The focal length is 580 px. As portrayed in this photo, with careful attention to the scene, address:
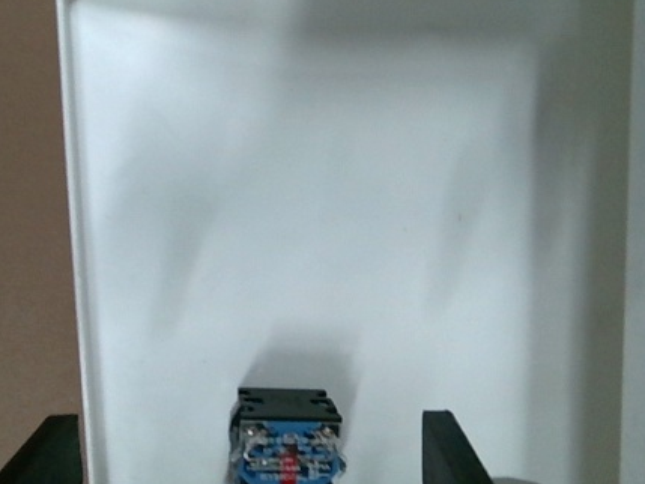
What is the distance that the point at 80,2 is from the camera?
7.10 inches

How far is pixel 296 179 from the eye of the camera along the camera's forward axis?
0.204 m

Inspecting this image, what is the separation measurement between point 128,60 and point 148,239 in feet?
0.200

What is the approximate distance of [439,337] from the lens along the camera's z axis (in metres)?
0.221

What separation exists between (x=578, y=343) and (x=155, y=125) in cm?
17.7

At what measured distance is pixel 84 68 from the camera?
18.5 cm

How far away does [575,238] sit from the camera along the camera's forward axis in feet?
0.735

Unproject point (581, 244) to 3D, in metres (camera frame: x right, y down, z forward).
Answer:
(0.097, 0.001, 0.225)

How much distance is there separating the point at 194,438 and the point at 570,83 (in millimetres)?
189

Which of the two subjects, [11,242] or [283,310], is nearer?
[283,310]

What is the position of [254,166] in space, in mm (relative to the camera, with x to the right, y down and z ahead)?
(-24, -27, 201)

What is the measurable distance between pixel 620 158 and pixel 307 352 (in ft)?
0.450

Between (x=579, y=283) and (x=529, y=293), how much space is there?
0.020 metres

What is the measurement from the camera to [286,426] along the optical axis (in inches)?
7.38

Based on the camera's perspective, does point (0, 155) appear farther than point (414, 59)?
Yes

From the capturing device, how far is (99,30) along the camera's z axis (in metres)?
0.185

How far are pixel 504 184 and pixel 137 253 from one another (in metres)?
0.134

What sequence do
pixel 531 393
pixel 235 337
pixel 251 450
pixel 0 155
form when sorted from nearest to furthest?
pixel 251 450 → pixel 235 337 → pixel 531 393 → pixel 0 155

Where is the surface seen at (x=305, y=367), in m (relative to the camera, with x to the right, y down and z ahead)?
(-0.006, 0.046, 0.215)

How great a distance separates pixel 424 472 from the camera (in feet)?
0.494

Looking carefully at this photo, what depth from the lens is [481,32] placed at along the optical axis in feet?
0.679

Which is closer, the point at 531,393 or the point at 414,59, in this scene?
the point at 414,59

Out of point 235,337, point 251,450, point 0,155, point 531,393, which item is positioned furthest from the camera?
point 0,155
